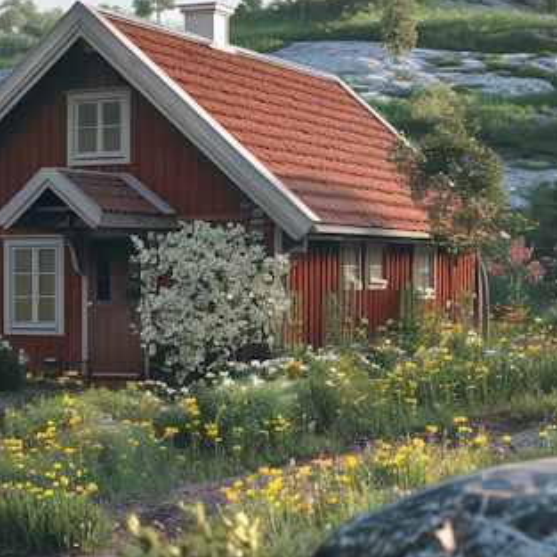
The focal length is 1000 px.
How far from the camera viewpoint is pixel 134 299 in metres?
16.6

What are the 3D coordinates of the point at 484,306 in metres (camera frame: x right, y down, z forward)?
(4.02, 0.55, 19.30)

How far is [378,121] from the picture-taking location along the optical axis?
889 inches

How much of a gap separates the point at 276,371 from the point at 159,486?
455 cm

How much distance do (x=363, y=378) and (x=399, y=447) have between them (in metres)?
4.30

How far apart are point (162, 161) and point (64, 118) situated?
2.13 metres

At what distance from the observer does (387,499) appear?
6666 millimetres

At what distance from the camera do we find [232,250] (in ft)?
49.3

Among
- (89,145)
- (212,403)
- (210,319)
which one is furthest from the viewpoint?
(89,145)

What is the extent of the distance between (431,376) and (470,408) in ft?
3.50

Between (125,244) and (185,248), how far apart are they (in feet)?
6.89

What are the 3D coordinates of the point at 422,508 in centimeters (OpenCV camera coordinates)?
(51, 81, 350)

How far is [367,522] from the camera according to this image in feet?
11.7

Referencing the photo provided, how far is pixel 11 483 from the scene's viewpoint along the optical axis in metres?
8.41

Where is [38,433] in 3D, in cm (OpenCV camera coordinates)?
(-256, 165, 1071)

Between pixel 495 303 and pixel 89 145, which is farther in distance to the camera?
pixel 495 303

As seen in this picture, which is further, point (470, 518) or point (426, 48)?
point (426, 48)

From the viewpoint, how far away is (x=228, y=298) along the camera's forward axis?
14778mm

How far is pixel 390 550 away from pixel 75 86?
15084 millimetres

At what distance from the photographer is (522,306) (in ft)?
73.6

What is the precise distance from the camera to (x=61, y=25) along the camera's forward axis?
1656 cm

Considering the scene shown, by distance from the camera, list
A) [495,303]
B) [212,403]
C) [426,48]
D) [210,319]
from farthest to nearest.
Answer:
[426,48]
[495,303]
[210,319]
[212,403]

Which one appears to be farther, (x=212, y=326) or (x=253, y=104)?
(x=253, y=104)
